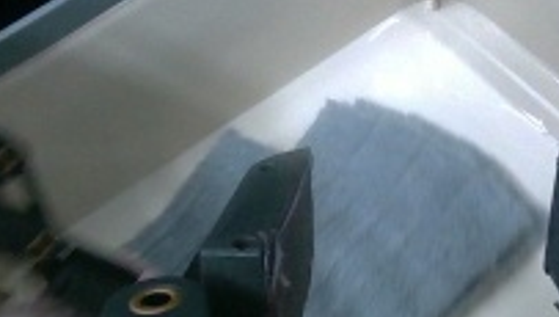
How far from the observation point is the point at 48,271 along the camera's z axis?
0.531 ft

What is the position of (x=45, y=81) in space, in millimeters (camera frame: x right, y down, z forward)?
(-82, -27, 229)

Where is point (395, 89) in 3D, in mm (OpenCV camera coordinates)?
(51, -30, 256)

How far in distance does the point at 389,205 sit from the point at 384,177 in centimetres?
1.1

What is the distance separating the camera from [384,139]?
0.218 metres

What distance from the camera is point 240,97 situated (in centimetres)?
27.1

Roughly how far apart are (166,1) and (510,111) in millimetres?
138

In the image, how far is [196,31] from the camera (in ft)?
0.794

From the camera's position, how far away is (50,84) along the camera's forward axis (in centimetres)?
23.1

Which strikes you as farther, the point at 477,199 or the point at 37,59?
the point at 37,59

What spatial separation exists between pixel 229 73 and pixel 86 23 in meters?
0.060

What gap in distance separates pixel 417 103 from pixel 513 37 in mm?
51

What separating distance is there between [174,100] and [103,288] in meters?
0.112

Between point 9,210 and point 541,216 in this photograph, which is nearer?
point 9,210

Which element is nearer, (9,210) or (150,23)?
(9,210)

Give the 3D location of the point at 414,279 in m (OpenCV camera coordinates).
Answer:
(0.043, 0.039, 0.187)

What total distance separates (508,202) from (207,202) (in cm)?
10.9

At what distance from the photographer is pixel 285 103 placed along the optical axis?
0.897ft

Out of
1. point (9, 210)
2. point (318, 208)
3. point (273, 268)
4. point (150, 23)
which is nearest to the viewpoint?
point (273, 268)

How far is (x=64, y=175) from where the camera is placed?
0.258 metres

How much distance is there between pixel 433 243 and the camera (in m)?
0.190

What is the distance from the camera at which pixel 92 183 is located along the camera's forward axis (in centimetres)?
26.5

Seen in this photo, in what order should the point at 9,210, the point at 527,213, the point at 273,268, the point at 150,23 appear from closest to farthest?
the point at 273,268
the point at 9,210
the point at 527,213
the point at 150,23
